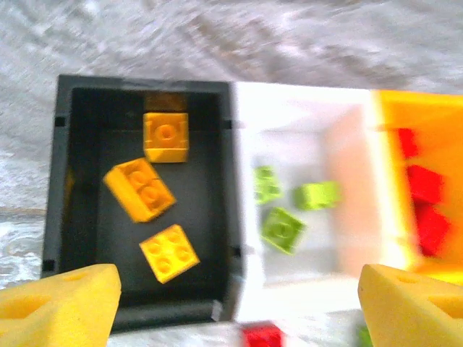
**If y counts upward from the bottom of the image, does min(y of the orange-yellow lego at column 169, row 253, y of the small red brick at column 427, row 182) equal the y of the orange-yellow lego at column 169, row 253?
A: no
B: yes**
B

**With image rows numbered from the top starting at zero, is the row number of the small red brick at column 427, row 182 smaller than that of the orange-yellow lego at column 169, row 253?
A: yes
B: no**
A

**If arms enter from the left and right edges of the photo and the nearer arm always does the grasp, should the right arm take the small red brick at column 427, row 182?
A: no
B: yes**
B

